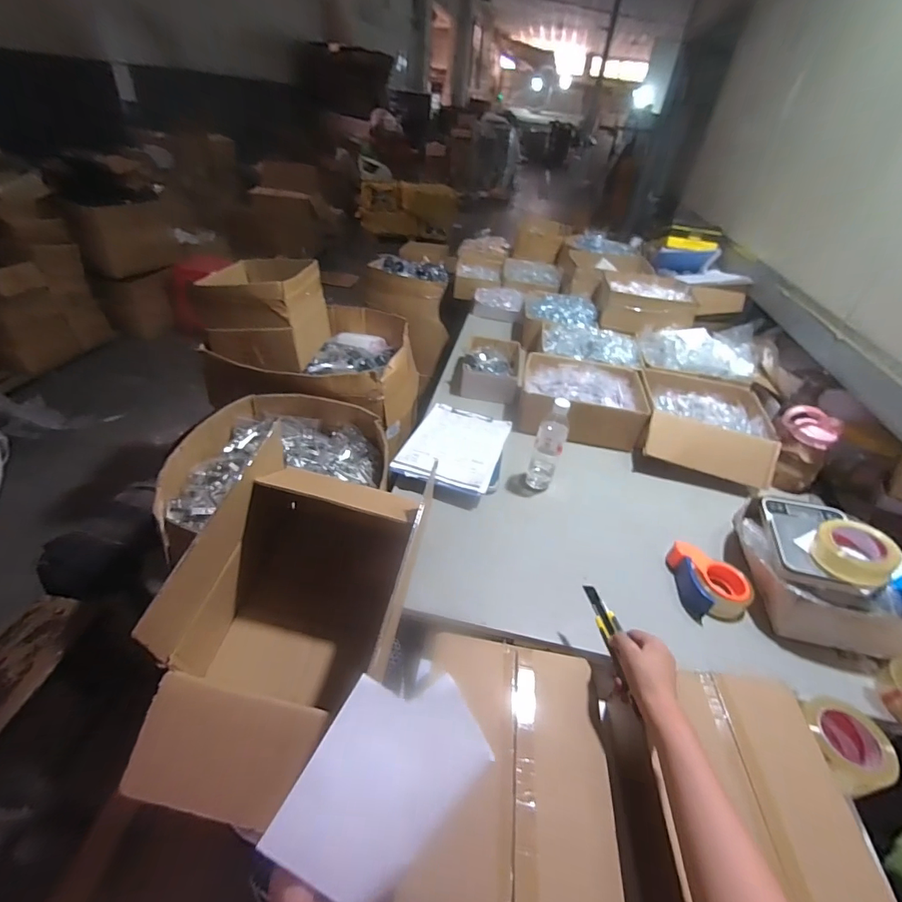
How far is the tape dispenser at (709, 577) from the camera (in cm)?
82.6
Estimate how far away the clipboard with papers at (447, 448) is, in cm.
104.9
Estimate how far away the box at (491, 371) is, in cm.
135.7
